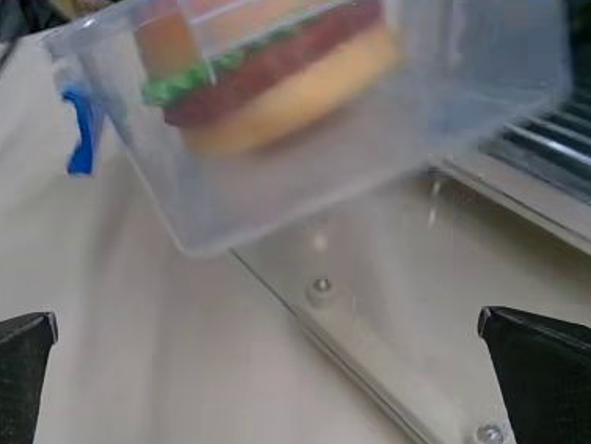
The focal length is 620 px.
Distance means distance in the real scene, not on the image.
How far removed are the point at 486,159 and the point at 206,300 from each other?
169 millimetres

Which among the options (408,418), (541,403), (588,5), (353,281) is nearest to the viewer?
(541,403)

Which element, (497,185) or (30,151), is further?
(30,151)

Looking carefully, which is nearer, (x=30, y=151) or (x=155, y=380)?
(x=155, y=380)

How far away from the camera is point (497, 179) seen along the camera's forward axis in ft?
1.105

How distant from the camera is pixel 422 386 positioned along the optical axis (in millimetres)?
269

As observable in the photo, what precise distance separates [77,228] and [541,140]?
0.922 feet

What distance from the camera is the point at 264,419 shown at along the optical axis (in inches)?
10.46

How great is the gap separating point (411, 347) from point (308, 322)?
5.2 cm

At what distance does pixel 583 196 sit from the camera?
319mm

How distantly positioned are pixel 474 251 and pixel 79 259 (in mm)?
226

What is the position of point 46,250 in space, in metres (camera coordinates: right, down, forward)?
(-0.156, 0.017, 0.376)

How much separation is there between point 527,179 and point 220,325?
176 mm

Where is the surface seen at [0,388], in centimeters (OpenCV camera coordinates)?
(-3.8, 2.1, 7.5)

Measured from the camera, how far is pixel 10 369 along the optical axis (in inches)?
3.09

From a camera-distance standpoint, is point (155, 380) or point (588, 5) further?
point (588, 5)

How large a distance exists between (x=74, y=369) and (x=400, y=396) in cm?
15.8

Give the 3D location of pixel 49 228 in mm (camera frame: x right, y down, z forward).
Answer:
(-160, 4, 393)

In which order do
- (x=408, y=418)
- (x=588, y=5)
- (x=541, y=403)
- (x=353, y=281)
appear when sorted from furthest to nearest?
(x=588, y=5), (x=353, y=281), (x=408, y=418), (x=541, y=403)

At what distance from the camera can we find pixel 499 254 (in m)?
0.328

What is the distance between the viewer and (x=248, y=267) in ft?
1.126

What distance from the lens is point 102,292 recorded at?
1.113ft

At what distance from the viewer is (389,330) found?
0.297 metres
